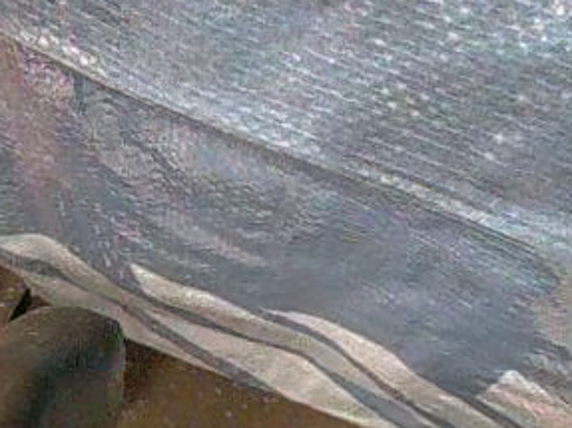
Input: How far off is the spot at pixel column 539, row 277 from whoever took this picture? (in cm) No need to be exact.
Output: 18 cm.
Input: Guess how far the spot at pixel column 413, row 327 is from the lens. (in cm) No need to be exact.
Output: 23 cm.
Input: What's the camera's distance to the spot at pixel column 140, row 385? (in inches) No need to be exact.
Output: 25 in.
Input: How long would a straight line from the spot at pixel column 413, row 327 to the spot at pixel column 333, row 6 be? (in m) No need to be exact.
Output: 0.13 m.
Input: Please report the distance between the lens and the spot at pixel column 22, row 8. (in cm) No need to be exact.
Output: 16 cm.
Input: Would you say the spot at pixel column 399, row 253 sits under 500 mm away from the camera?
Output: Yes.
